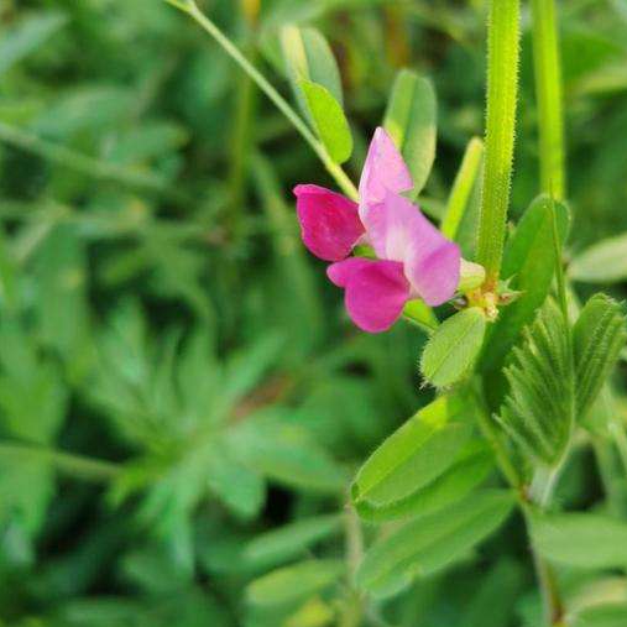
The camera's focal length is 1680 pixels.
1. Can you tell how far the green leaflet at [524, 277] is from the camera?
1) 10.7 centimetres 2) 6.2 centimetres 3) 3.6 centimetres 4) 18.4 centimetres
4
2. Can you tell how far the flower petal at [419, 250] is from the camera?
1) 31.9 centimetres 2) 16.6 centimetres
2
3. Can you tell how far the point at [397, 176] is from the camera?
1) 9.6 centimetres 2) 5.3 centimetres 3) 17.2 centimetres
3
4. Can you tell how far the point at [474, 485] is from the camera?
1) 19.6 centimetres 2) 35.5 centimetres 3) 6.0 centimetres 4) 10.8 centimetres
1
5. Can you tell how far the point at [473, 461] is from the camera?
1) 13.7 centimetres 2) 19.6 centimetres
2
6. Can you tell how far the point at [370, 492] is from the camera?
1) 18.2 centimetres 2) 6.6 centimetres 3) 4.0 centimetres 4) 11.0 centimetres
1
